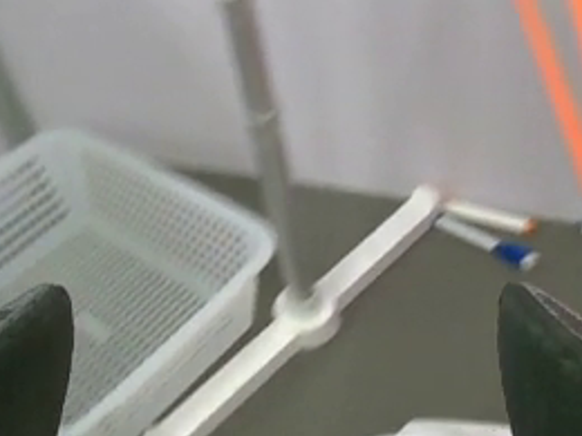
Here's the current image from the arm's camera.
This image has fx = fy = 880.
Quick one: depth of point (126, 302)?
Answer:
roughly 873mm
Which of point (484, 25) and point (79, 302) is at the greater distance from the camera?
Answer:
point (79, 302)
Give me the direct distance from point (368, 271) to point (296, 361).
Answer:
roughly 109mm
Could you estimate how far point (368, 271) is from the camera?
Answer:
roughly 823mm
